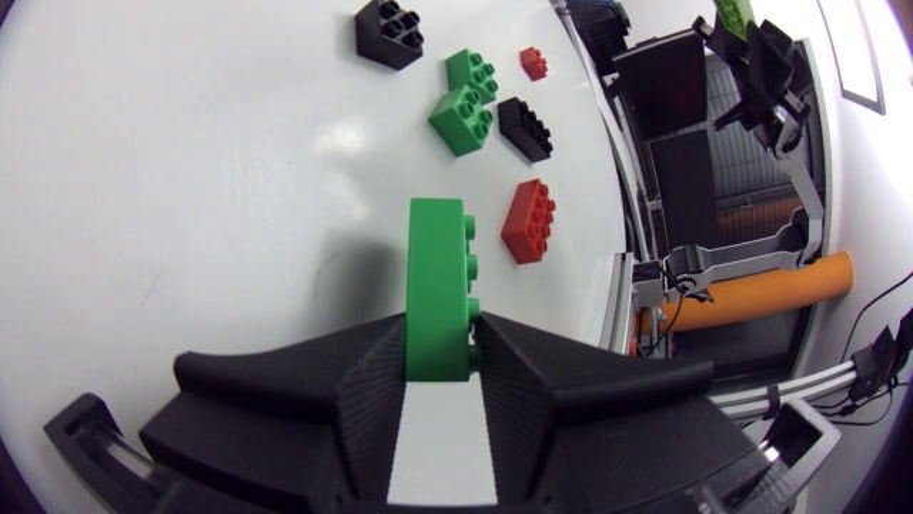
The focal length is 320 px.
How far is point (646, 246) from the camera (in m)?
1.425
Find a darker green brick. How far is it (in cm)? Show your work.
Pixel: (438, 286)
Edge pixels: (407, 289), (470, 289)
Size in the image = 470 - 407 = 63 px
True size ~ 2.1 cm
Depth = focal length * true size / size in the image = 320 * 2.1 / 63 = 10.7 cm
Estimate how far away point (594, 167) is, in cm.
56.2
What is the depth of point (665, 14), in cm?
128.5
